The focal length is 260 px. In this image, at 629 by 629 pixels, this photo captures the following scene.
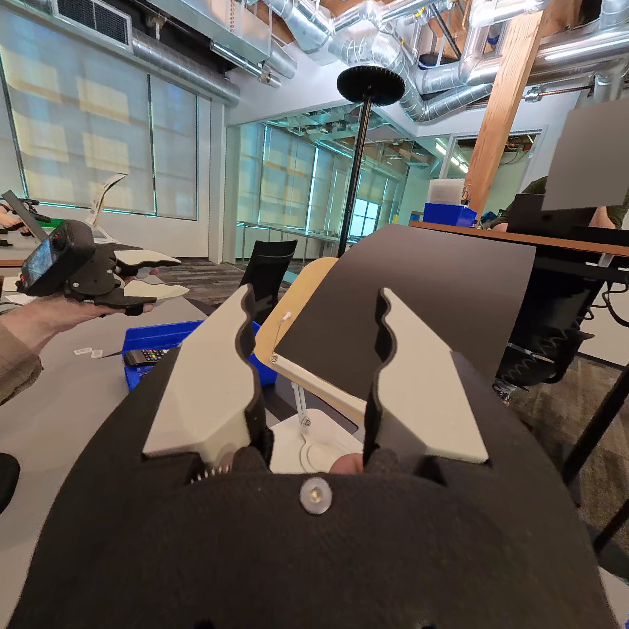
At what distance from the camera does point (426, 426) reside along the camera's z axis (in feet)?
0.218

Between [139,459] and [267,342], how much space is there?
0.387 m

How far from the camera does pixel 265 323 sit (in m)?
0.468

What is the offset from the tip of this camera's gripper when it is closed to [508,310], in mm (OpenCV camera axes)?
(257, 10, 197)

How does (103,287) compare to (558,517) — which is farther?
(103,287)

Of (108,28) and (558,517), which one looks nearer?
(558,517)

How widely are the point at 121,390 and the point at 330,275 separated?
0.485m

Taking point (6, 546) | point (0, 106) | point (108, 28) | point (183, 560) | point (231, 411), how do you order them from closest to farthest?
point (183, 560) → point (231, 411) → point (6, 546) → point (108, 28) → point (0, 106)

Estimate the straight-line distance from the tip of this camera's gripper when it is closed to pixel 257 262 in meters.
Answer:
1.170

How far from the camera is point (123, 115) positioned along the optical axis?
3.866 meters

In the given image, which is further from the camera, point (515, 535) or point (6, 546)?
point (6, 546)

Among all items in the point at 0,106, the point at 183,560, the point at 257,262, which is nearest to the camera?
the point at 183,560

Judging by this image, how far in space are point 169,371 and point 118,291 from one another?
36.7cm

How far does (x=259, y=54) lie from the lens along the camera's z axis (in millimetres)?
2981

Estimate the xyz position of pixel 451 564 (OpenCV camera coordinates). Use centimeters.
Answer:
(2.2, 4.0, 4.2)

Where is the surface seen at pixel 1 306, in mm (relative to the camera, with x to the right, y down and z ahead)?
(-1059, -28, 893)

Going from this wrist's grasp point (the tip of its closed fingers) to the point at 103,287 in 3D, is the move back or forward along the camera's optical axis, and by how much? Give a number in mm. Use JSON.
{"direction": "forward", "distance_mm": 200}

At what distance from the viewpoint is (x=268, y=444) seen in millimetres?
456

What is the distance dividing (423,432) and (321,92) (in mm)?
4060

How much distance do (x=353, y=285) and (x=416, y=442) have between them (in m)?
0.399

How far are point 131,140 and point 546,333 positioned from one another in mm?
5567

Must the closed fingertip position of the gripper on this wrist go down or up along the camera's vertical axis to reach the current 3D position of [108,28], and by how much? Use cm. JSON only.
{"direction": "up", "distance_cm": 313.2}

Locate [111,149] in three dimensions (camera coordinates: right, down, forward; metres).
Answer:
(-3.001, -2.438, 3.909)

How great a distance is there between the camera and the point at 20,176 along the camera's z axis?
3.395m

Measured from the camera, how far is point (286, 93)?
11.543 ft

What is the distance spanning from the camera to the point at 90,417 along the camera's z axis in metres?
0.465

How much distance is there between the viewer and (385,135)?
402.7 cm
